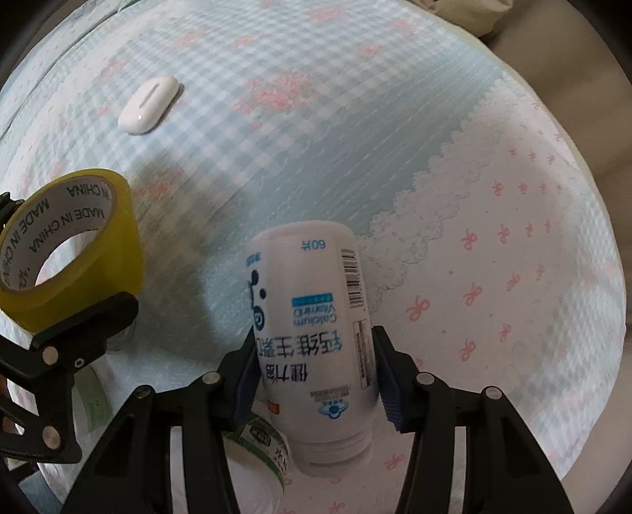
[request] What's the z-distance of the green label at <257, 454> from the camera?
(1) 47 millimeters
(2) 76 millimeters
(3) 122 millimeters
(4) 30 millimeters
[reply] 2
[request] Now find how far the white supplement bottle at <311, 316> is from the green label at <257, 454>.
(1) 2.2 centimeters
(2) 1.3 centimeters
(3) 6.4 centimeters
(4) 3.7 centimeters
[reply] 3
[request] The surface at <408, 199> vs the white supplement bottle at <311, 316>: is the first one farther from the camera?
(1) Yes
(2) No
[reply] 1
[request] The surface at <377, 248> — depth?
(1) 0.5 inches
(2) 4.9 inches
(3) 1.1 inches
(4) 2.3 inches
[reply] 2
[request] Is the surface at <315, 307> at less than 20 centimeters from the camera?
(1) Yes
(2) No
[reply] 1
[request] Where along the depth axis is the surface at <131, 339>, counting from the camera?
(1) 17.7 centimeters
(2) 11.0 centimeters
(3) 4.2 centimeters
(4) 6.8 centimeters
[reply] 2
